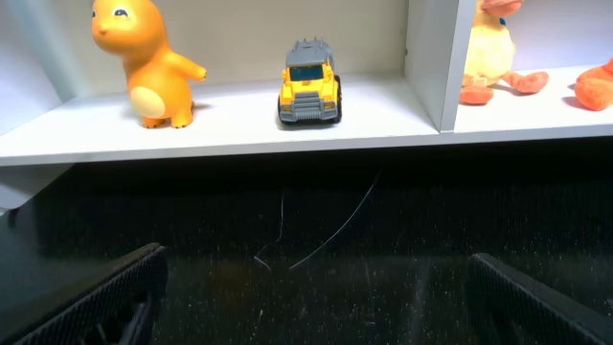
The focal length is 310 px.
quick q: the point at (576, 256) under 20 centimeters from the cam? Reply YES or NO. NO
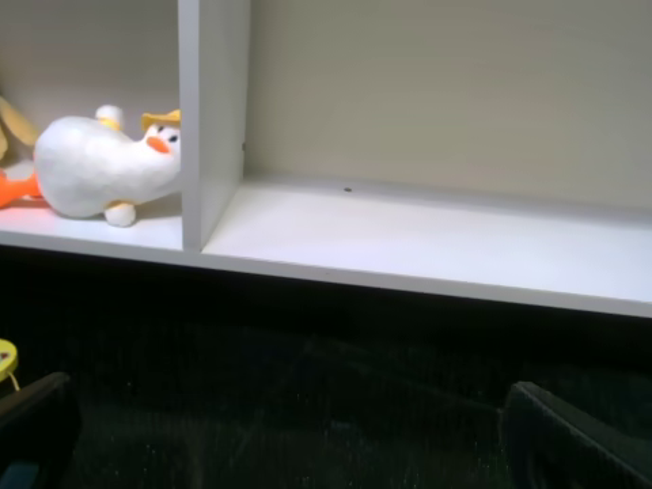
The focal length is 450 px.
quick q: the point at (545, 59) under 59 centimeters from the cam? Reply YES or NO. YES
